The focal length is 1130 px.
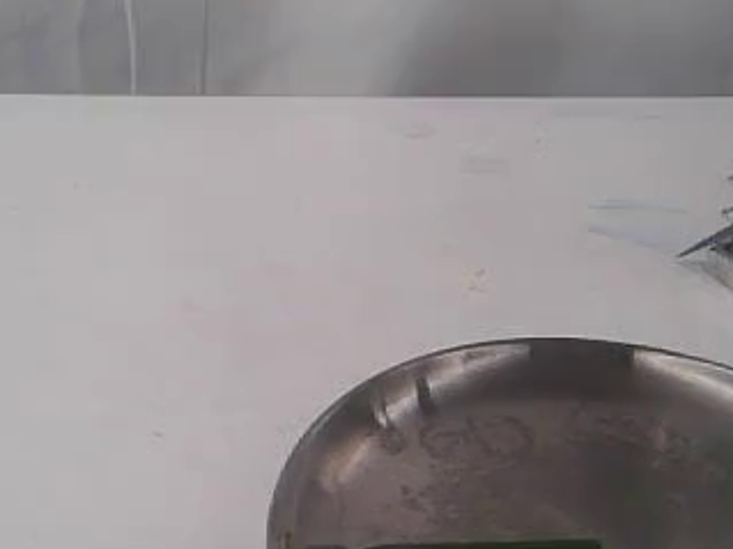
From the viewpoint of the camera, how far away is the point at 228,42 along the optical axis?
2.389 ft

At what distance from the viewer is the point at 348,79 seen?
0.762m

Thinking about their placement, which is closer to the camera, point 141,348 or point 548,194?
point 141,348

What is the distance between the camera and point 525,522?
0.384 meters

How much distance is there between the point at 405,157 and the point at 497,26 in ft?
0.434

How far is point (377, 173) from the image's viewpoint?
0.670 m

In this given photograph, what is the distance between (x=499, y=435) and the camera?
1.398ft

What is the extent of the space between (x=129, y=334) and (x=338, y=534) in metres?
0.151

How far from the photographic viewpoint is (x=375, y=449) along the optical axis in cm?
40.9

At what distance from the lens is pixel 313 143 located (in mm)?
701

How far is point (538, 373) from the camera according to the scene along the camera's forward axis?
1.503ft

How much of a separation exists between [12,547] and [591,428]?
0.713 ft

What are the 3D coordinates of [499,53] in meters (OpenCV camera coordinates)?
(0.090, -0.149, 0.780)

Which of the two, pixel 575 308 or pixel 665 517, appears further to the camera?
pixel 575 308

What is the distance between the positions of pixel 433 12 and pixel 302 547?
47.6cm

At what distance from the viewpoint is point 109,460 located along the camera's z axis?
396 millimetres

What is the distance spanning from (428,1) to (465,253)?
23.4 centimetres

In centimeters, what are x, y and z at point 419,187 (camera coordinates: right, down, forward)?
(3.1, -5.0, 65.9)

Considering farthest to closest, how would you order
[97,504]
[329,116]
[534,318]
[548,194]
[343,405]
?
[329,116]
[548,194]
[534,318]
[343,405]
[97,504]

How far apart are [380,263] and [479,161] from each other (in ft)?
0.550

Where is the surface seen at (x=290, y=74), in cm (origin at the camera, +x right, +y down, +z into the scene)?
(-5.0, -13.1, 75.0)

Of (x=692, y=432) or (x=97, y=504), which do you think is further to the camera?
(x=692, y=432)

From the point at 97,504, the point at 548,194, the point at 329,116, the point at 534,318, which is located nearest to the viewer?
the point at 97,504
